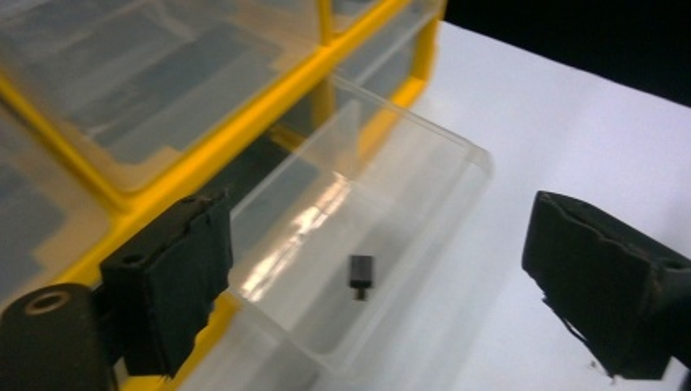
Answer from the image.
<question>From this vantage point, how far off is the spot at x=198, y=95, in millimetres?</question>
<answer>about 129 mm</answer>
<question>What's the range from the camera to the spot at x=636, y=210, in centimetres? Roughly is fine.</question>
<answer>about 26 cm</answer>
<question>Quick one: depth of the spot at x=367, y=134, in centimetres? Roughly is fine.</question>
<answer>about 22 cm</answer>
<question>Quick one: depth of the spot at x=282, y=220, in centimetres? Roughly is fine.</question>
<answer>about 23 cm</answer>
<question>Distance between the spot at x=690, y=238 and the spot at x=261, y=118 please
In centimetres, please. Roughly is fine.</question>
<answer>about 30 cm</answer>
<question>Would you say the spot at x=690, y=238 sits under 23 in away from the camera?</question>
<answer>yes</answer>
